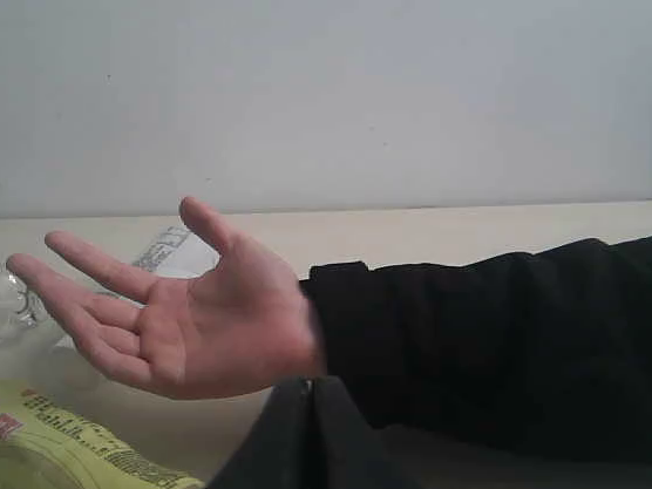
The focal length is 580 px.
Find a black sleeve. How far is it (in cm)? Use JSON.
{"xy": [547, 354], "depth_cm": 26.8}
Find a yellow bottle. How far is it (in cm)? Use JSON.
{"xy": [69, 483], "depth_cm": 28.2}
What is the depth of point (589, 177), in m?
0.69
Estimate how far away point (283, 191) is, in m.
0.70
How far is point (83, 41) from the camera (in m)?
0.62
